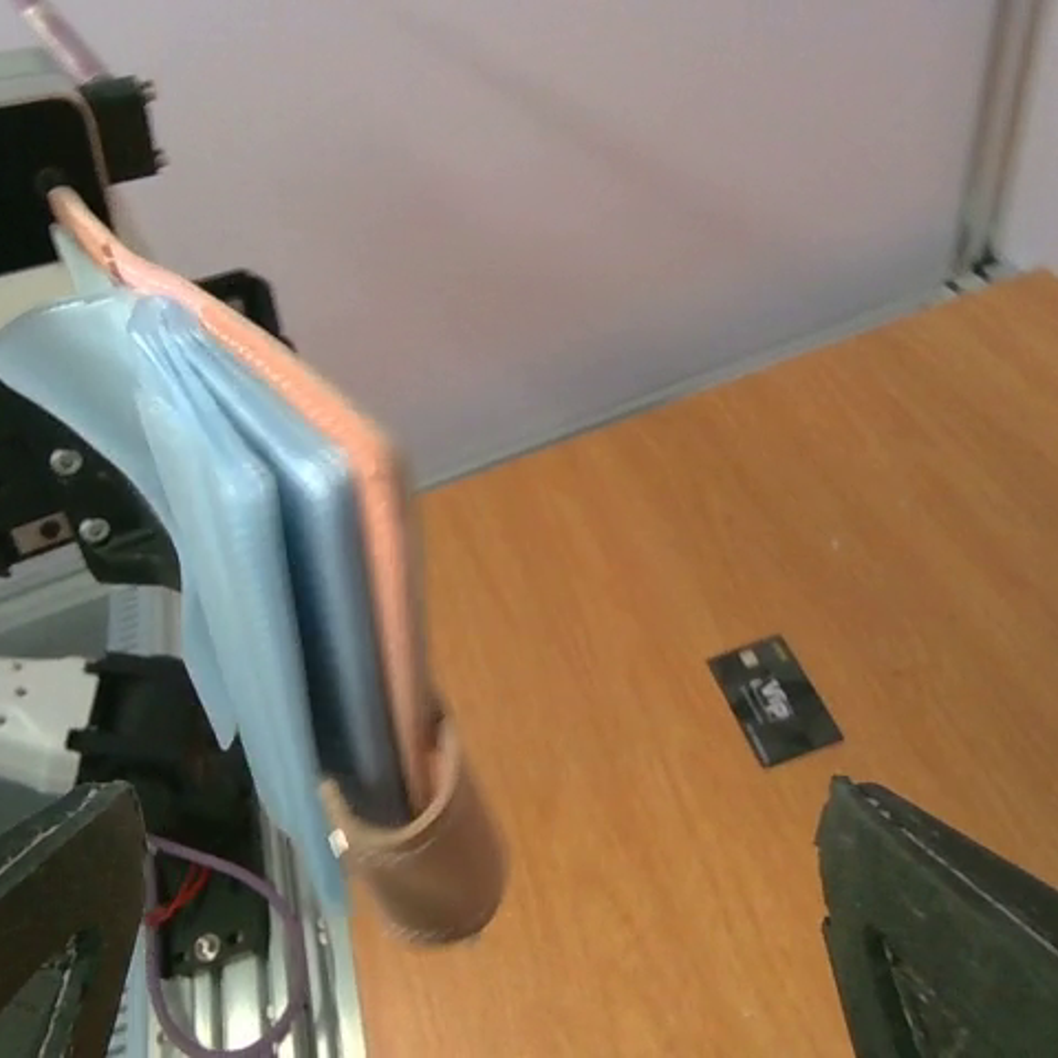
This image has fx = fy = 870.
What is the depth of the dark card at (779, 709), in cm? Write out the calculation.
Physical size ≈ 7.9 cm
Endpoints: (746, 647), (804, 754)
Apparent size = √((804 - 746)² + (754 - 647)²) = 122 px
Distance from the camera = focal length · physical size / apparent size = 870 · 7.9 / 122 = 56.3 cm
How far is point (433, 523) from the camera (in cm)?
72.8
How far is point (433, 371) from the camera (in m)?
0.755
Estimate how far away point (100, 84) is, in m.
0.198
